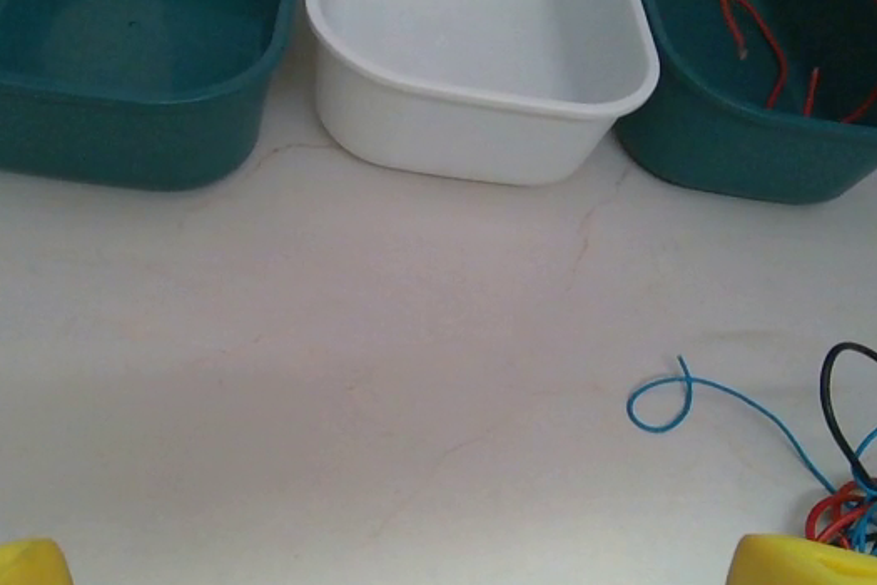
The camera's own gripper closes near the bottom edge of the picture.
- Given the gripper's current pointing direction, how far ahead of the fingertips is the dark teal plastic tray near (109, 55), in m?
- 0.280 meters
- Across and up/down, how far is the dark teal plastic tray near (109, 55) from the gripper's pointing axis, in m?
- 0.141 meters to the left, 0.053 meters up
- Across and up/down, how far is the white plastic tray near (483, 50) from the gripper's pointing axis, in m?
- 0.052 meters to the right, 0.052 meters up
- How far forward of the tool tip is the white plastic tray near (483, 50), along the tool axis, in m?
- 0.343 meters
